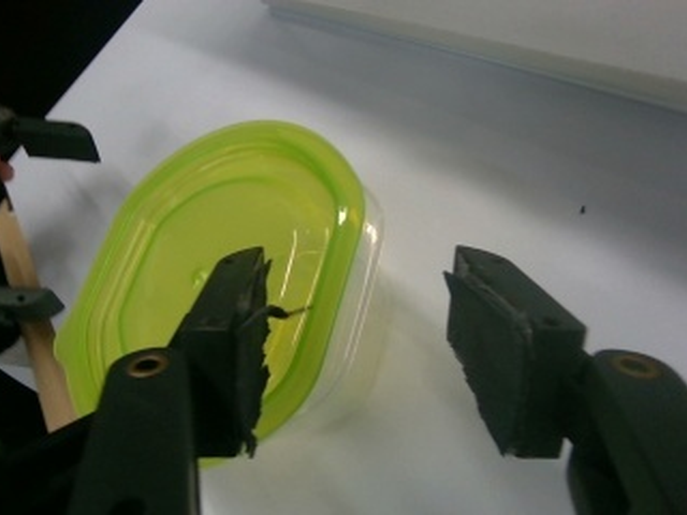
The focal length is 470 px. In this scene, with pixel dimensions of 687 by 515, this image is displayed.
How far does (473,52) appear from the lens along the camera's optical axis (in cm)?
19.1

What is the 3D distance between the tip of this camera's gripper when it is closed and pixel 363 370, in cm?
6.3

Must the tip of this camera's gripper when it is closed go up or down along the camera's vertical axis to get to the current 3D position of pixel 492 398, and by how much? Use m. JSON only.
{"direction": "down", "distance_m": 0.018}

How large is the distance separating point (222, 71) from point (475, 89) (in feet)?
0.56

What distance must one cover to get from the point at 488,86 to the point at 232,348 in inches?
6.35

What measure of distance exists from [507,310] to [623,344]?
7.9 centimetres

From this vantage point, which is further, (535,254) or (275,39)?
(275,39)

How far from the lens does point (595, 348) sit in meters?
0.14

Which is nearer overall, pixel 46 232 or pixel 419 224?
pixel 419 224

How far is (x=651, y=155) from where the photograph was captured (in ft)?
0.49

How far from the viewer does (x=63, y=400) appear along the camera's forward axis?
0.24 meters

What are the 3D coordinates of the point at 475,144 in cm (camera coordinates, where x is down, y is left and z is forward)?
(-4.3, -5.1, 18.2)

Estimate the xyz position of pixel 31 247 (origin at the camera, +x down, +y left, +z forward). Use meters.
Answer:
(-0.007, 0.219, 0.314)

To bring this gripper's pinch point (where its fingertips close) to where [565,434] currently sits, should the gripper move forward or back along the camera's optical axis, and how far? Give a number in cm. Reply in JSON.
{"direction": "back", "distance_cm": 3.8}

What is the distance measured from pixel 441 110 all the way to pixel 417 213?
48mm

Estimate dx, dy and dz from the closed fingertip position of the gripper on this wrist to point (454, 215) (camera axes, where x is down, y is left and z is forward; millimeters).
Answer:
(-22, -38, 62)

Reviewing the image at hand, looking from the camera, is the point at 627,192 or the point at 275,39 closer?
the point at 627,192

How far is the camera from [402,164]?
0.641 ft

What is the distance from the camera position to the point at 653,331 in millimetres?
131

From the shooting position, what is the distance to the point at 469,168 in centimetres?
18.0

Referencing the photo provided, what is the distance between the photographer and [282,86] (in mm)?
256

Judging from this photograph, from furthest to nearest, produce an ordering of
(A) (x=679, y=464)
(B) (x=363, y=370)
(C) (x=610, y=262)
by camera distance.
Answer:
(B) (x=363, y=370) > (C) (x=610, y=262) > (A) (x=679, y=464)

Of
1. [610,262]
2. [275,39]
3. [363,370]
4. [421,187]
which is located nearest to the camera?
[610,262]

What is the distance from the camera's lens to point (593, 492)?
0.07 metres

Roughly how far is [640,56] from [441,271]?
0.296 feet

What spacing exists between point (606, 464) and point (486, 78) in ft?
0.54

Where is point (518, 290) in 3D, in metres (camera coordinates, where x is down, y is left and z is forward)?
(0.006, -0.030, 0.082)
